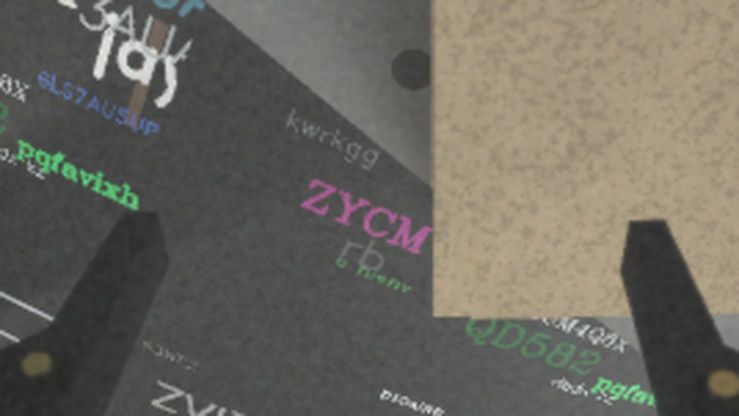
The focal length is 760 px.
the box at (641,1) camera distance: 16 cm
sensor-to-spot at (34,166) distance: 27 cm
depth of the spot at (572,169): 18 cm
